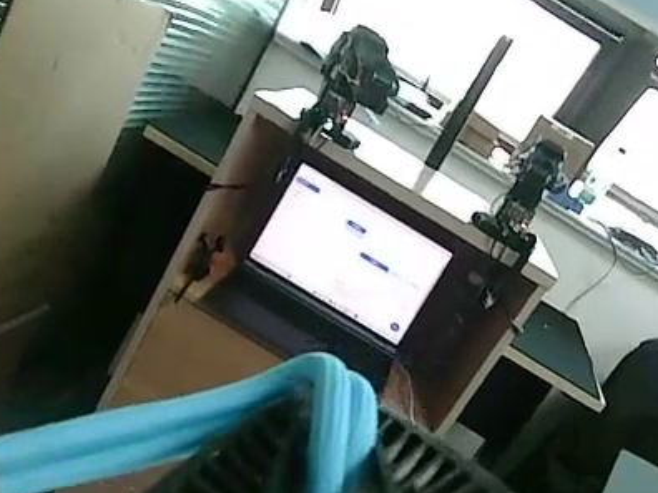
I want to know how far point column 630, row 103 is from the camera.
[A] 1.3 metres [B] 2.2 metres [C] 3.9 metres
B
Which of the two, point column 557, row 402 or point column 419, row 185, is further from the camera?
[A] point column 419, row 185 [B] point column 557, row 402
B
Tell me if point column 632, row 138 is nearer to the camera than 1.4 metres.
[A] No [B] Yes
A
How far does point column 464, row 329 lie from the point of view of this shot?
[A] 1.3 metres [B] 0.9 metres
A
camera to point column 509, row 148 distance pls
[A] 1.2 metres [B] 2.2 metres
B
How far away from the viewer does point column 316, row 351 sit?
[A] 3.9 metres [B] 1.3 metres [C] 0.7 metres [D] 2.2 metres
B
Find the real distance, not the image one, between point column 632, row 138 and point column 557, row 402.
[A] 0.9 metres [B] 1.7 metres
A
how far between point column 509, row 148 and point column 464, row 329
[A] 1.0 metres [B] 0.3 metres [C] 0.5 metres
A
